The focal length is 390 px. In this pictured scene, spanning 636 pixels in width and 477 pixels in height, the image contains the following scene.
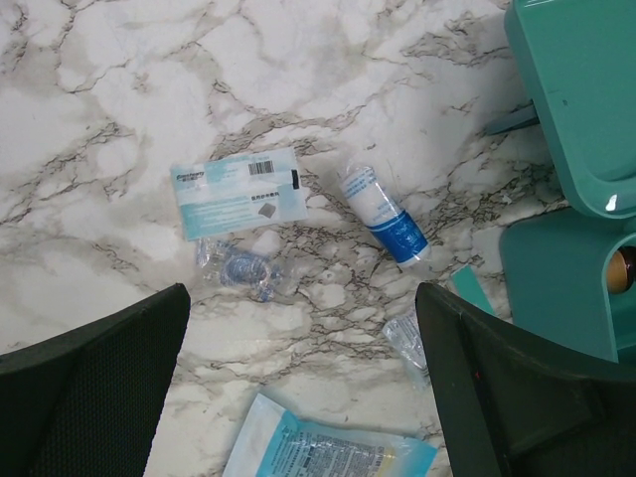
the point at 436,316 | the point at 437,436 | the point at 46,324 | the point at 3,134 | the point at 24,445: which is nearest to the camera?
the point at 24,445

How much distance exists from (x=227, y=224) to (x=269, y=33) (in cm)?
15.4

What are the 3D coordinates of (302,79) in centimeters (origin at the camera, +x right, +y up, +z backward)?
(-1.5, 13.1, -31.0)

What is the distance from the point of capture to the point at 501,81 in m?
0.322

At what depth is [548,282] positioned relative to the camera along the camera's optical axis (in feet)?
0.898

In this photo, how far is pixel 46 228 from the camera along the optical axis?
311 mm

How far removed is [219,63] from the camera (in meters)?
0.304

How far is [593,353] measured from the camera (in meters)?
0.236

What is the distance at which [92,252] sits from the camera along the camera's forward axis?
0.317 meters

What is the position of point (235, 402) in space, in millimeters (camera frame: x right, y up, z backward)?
(-77, -141, -344)

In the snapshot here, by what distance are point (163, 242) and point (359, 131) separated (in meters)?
0.185

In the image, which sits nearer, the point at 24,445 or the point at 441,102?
the point at 24,445

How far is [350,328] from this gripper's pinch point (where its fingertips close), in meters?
0.204

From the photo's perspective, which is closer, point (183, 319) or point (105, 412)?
point (105, 412)

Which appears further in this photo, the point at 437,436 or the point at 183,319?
the point at 437,436

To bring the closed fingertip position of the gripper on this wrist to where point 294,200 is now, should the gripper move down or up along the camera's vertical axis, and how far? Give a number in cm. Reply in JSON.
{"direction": "up", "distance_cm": 5.4}

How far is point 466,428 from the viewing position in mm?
102

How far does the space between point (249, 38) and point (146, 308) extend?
262mm

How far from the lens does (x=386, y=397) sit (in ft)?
1.162

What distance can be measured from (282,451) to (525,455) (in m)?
0.295

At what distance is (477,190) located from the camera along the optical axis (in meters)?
0.333

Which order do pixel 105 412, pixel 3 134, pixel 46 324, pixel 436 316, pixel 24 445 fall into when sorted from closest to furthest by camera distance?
pixel 24 445
pixel 105 412
pixel 436 316
pixel 3 134
pixel 46 324

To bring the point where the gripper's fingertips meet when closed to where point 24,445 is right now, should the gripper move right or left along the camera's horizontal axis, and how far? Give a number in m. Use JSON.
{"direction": "left", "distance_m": 0.043}

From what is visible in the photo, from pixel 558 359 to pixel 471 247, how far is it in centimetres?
27.9

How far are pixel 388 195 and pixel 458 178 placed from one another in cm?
7.9

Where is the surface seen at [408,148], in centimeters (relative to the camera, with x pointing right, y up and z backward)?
(7.3, 7.9, -32.4)

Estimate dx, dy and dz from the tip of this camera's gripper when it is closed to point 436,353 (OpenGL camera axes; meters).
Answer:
(0.044, -0.017, 0.023)
